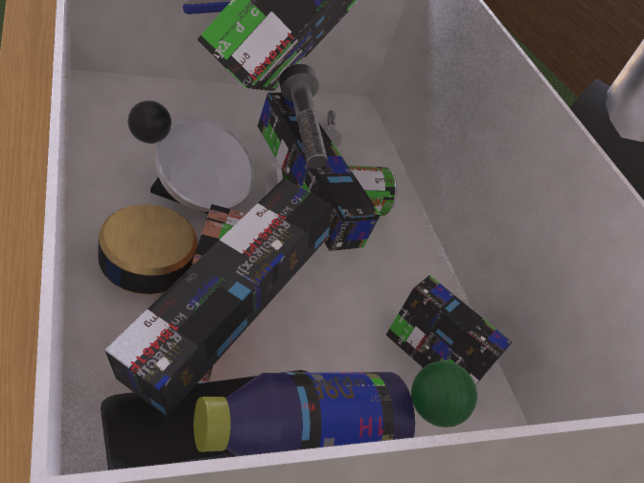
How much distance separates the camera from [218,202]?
0.643 m

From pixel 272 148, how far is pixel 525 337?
1.004 feet

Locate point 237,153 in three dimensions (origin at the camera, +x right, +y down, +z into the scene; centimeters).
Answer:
(-8.8, -9.1, 65.9)

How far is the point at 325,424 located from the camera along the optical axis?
1.193 feet

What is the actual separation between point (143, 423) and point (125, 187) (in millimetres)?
299

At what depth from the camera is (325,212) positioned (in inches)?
19.12

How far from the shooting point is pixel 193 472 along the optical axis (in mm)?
242

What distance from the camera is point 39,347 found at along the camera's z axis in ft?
0.851

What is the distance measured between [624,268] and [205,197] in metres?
0.385

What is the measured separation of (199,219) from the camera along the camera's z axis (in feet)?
2.090

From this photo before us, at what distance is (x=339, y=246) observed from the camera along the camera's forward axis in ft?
1.894

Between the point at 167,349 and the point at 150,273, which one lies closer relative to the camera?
the point at 167,349

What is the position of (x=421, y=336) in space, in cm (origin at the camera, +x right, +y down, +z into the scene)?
(8.8, 8.5, 57.0)

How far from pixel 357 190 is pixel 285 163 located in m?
0.093

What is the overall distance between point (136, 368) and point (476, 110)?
0.431 meters

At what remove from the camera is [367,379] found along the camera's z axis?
394 mm

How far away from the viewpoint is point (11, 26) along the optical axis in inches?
30.68

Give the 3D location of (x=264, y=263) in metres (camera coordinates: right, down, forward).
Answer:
(-0.041, 0.015, 0.450)

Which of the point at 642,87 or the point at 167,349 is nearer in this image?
the point at 167,349

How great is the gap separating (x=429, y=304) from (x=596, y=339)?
0.131 m
